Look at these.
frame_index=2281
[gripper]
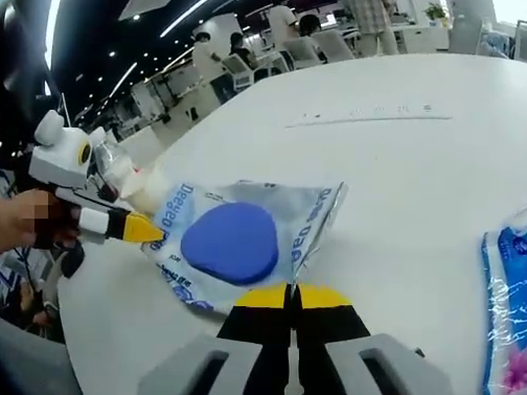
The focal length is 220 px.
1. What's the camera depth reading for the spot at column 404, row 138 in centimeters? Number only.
23.1
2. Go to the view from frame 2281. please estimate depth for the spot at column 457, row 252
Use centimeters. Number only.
11.2
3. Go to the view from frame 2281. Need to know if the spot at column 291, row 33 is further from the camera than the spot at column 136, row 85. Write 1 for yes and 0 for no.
0
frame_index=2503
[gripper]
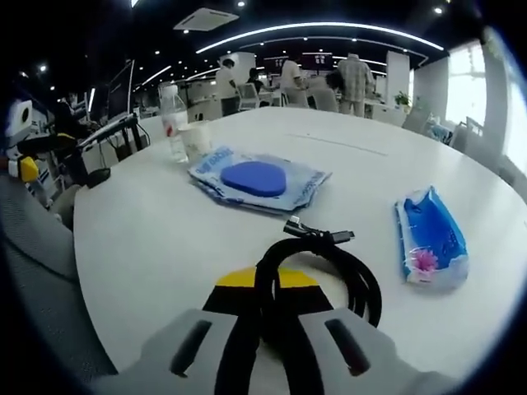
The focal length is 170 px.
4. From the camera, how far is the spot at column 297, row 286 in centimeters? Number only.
8.5
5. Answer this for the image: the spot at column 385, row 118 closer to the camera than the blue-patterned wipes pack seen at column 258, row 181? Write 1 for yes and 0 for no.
0
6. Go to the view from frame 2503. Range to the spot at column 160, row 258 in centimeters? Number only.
15.1
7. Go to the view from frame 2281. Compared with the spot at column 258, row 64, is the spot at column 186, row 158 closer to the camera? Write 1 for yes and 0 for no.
1
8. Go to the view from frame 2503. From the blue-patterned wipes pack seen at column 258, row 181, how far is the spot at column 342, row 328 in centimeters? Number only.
21.5
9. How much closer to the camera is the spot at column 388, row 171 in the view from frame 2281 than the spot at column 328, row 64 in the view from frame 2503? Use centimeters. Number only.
209.5
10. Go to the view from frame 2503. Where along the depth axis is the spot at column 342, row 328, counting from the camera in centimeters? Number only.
4.9
